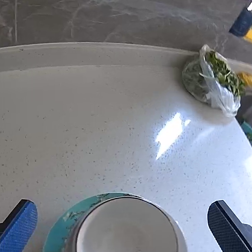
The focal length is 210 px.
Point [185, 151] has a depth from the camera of 0.45 m.
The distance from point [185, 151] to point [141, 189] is 0.15 m.
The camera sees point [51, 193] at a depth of 0.32 m.
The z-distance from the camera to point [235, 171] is 0.46 m.
